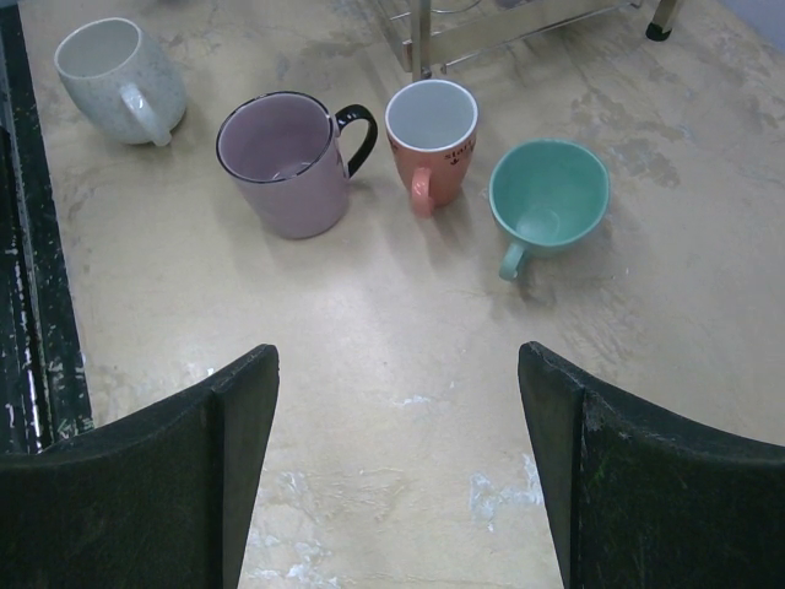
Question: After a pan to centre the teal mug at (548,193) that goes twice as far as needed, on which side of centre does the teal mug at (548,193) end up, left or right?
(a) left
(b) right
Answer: (a) left

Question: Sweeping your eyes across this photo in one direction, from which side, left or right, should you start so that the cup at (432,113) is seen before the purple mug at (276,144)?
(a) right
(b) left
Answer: (a) right

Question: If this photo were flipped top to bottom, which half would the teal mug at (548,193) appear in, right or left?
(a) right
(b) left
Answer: (a) right

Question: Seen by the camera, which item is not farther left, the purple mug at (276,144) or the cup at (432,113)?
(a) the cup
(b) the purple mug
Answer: (a) the cup

